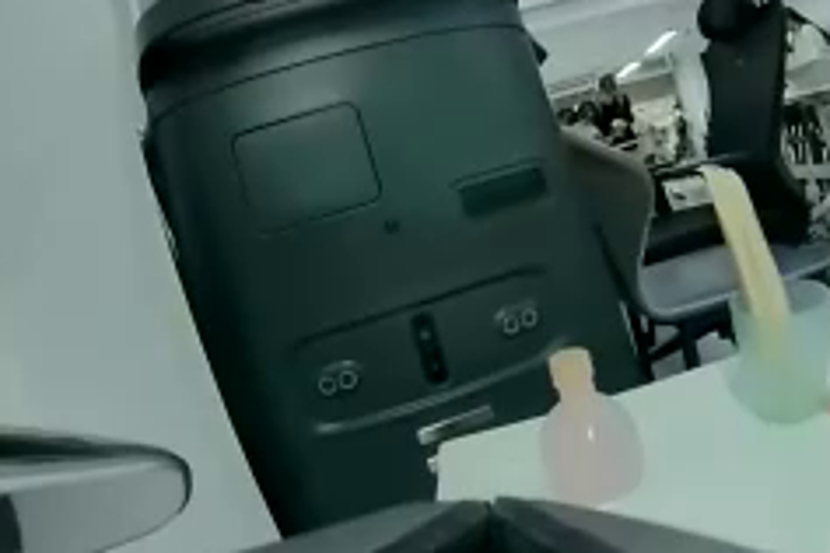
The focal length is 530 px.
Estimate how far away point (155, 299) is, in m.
0.464
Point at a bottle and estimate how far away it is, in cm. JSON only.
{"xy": [590, 435], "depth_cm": 35.5}
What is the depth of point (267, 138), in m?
0.563
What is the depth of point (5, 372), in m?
0.274
